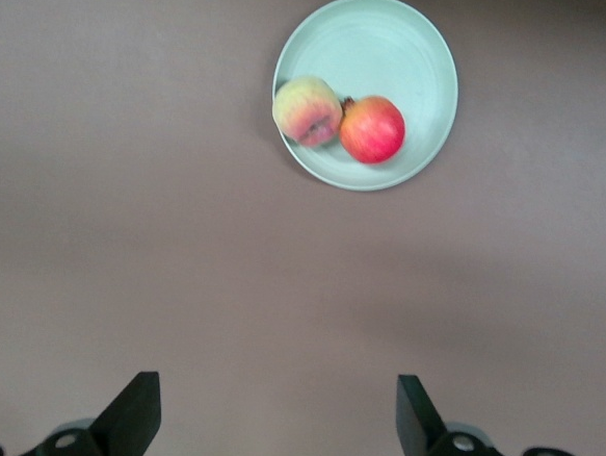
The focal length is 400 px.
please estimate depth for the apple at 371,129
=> Approximately 0.461 m.
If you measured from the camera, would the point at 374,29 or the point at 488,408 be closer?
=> The point at 374,29.
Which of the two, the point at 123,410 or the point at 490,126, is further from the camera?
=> The point at 490,126.
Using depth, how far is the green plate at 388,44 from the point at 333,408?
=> Approximately 0.517 m.
